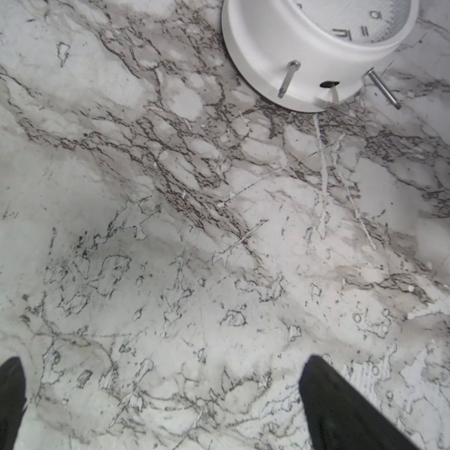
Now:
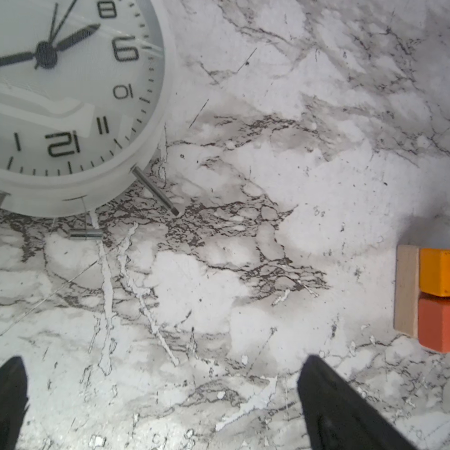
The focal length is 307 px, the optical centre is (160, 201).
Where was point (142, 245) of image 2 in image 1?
[348, 149]
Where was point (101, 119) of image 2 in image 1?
[363, 27]
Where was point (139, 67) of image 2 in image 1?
[384, 3]
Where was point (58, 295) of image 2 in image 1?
[291, 168]
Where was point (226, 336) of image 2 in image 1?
[413, 240]
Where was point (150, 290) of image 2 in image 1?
[354, 184]
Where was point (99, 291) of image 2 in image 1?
[318, 174]
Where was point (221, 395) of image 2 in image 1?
[411, 288]
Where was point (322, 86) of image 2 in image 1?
out of view
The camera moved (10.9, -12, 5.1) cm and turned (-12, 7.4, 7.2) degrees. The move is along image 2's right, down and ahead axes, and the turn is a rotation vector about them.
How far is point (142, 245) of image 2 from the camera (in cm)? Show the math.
Match in image 1: (348, 149)
Lens distortion: small
Without the rotation = (348, 149) rotated by (12, -7.4, -7.2) degrees = (296, 64)
Disparity in y = 64 - 245 = -181 px
Pixels from centre = 64 - 201 = -137 px
Depth = (focal length * move down - pixels from centre * move ahead) / disparity = (307 * (-12) - (-137) * 5.1) / (-181) = (-3684 - (-698.7)) / (-181) = -2985.3 / (-181) = 16.5 cm
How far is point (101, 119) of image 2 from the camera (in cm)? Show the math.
Match in image 1: (363, 27)
Lens distortion: small, but non-square pixels can throw off triangulation
Depth by eye: about 12.4 cm
